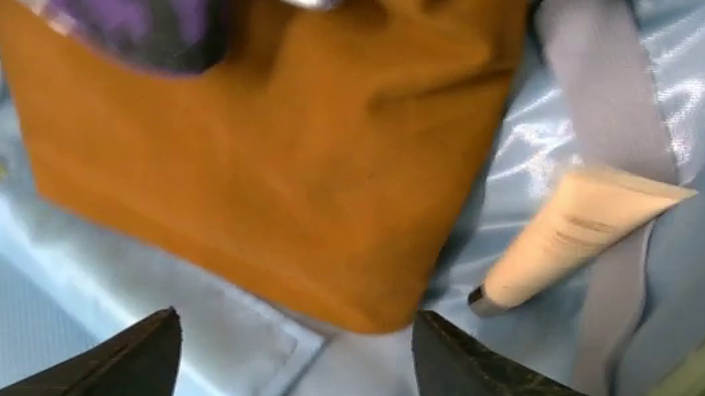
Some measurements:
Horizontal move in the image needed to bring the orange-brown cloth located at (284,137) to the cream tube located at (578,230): right.
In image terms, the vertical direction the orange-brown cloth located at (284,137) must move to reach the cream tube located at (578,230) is down.
